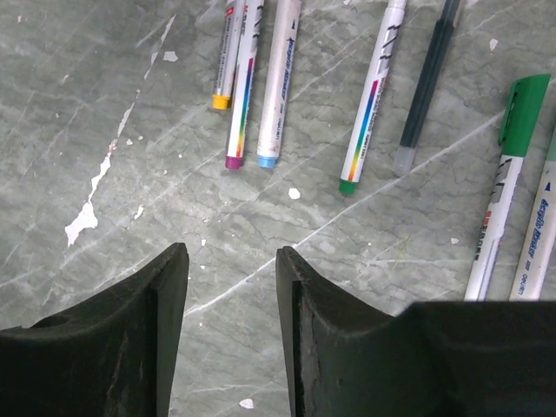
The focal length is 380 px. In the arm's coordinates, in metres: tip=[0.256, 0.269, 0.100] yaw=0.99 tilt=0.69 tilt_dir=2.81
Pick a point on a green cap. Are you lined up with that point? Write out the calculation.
Green cap: pixel (530, 87)
Going straight down, the gripper lands at: (267, 207)
Offset right in the image: about 0.134 m
Offset up in the image: about 0.069 m
Image right, in the arm's axes = (cos(yaw), sin(yaw)) = (cos(0.99), sin(0.99)) = (0.549, 0.836)
Image up, in the arm's axes = (-sin(yaw), cos(yaw)) = (-0.836, 0.549)
Move = offset right * image right + offset up * image up = 0.134 * (0.549, 0.836) + 0.069 * (-0.836, 0.549) = (0.016, 0.150) m
Goal = tip + move = (0.256, 0.269) + (0.016, 0.150) = (0.272, 0.419) m
Length of the move = sqrt(0.016^2 + 0.150^2) = 0.151 m
Lined up (within 0.02 m)? 0.151 >= 0.02, so no
